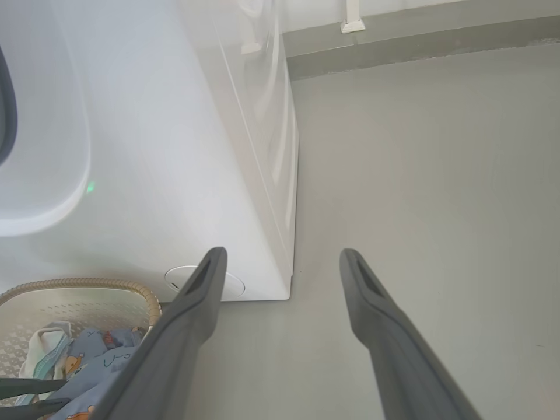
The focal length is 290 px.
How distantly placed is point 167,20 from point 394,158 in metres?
0.545

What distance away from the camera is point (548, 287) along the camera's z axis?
0.370m

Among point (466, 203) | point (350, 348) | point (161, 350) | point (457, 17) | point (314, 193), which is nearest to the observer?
point (161, 350)

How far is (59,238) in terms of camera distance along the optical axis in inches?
12.61

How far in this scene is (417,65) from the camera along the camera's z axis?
0.875m

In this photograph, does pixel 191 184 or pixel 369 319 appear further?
pixel 191 184

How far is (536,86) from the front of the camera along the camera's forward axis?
2.277ft

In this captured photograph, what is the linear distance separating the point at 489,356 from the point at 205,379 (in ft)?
1.199

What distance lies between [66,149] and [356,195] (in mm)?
461

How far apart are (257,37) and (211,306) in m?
0.344

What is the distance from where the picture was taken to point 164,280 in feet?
1.228

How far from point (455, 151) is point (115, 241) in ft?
2.059

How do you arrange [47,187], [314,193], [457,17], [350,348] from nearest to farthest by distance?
1. [47,187]
2. [350,348]
3. [314,193]
4. [457,17]

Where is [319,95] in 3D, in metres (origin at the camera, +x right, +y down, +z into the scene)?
(0.115, -0.333, 0.868)

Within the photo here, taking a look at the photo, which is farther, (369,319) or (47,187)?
(47,187)

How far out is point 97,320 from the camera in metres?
0.412

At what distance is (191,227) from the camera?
0.289 metres

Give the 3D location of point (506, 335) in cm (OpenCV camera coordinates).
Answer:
(28.2, 15.5, 34.1)

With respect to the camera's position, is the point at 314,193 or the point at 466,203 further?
the point at 314,193

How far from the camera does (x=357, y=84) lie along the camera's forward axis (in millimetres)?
868

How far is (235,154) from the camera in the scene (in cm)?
23.4

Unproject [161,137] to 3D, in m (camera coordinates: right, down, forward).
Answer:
(-0.088, -0.054, 0.214)

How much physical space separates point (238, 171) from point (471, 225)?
41.5cm
